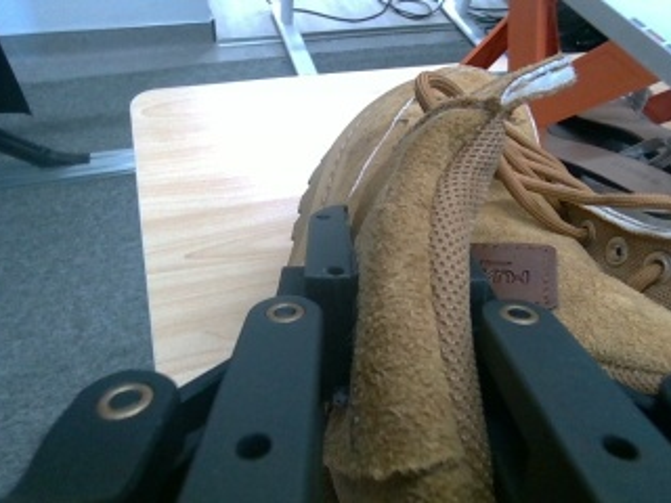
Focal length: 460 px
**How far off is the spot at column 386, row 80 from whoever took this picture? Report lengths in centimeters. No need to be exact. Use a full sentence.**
The z-distance from the camera to the spot at column 386, row 80 is 48 centimetres.

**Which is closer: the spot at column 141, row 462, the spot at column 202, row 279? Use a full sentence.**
Between the spot at column 202, row 279 and the spot at column 141, row 462, the nearer to the camera turns out to be the spot at column 141, row 462.

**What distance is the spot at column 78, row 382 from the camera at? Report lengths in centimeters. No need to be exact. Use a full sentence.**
Looking through the camera, the spot at column 78, row 382 is about 87 centimetres away.

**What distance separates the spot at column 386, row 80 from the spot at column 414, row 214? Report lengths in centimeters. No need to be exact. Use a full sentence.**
The segment joining the spot at column 386, row 80 and the spot at column 414, row 214 has a length of 43 centimetres.

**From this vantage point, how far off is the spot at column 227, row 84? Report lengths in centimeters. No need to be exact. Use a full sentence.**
The camera is separated from the spot at column 227, row 84 by 45 centimetres.

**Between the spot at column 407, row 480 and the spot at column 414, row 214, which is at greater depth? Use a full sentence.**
As for the spot at column 407, row 480 and the spot at column 414, row 214, the farther away is the spot at column 414, row 214.

